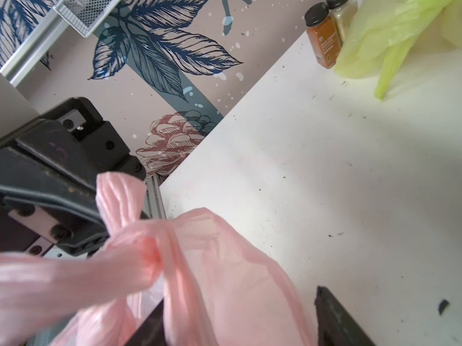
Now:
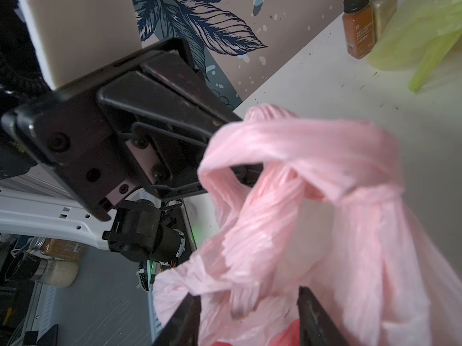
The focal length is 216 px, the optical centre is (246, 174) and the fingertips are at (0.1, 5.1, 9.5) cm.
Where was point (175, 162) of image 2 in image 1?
[71, 221]
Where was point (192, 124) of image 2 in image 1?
[48, 193]
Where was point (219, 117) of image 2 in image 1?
[78, 181]
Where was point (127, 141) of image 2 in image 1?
[9, 212]
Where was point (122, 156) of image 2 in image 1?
[17, 223]
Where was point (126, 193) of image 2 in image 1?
[39, 253]
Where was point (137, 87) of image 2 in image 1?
[2, 164]
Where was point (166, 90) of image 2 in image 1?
[32, 162]
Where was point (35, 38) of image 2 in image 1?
out of view
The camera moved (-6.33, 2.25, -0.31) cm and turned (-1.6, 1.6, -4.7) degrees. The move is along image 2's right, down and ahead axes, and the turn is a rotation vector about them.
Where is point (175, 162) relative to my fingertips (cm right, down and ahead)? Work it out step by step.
Match in image 1: (71, 221)
Lens distortion: small
Without the rotation = (71, 221) rotated by (1.6, -1.6, 4.7) degrees = (59, 201)
Parallax in x = 59 − 175 = -116 px
Pixels from centre = 59 − 246 = -187 px
Depth = (focal length × move right − pixels from centre × move ahead) / parallax = (216 × (-6.33) − (-187) × (-0.31)) / (-116) = (-1367.28 − 57.97) / (-116) = -1425.25 / (-116) = 12.3 cm
Right of the camera = (x − centre x) × depth / focal length = (175 − 246) × 12.3 / 216 = -4.0 cm
Down from the camera = (y − centre y) × depth / focal length = (162 − 174) × 12.3 / 216 = -0.7 cm
Offset = (right, down, depth) − fingertips = (-4.0, -0.7, 12.3) − (0.1, 5.1, 9.5) = (-4.1, -5.8, 2.8) cm
Between the fingers? no
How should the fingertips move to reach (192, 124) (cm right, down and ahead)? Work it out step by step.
Match in image 1: (48, 193)
Lens distortion: small
Without the rotation = (48, 193) rotated by (1.6, -1.6, 4.7) degrees = (36, 170)
Parallax in x = 36 − 192 = -156 px
Pixels from centre = 36 − 246 = -210 px
Depth = (focal length × move right − pixels from centre × move ahead) / parallax = (216 × (-6.33) − (-210) × (-0.31)) / (-156) = (-1367.28 − 65.1) / (-156) = -1432.38 / (-156) = 9.2 cm
Right of the camera = (x − centre x) × depth / focal length = (192 − 246) × 9.2 / 216 = -2.3 cm
Down from the camera = (y − centre y) × depth / focal length = (124 − 174) × 9.2 / 216 = -2.1 cm
Offset = (right, down, depth) − fingertips = (-2.3, -2.1, 9.2) − (0.1, 5.1, 9.5) = (-2.4, -7.2, -0.3) cm
Between the fingers? no
